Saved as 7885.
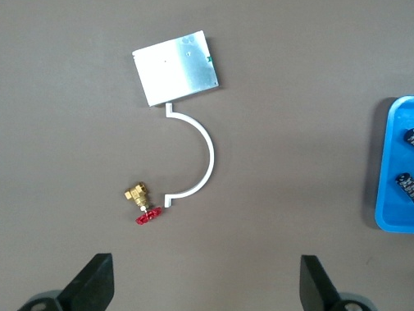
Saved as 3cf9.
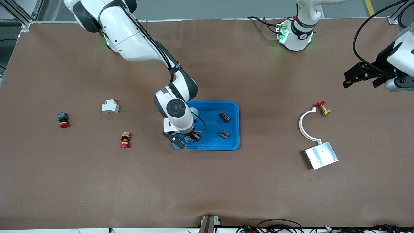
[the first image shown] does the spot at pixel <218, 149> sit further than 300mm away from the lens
Yes

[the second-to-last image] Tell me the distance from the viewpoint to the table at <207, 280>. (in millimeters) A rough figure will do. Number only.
658

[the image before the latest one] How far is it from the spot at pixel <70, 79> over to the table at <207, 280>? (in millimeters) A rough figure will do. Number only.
477

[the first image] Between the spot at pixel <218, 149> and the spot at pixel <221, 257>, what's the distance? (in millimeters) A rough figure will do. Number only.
221

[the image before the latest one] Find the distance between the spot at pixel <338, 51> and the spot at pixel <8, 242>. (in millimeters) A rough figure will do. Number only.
750

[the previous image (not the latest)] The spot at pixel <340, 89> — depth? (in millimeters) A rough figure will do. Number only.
588

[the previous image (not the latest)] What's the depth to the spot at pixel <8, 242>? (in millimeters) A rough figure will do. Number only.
662

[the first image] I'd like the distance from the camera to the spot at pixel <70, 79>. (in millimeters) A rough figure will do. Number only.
608

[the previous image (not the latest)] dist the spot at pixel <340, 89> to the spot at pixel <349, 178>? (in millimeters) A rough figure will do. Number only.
176

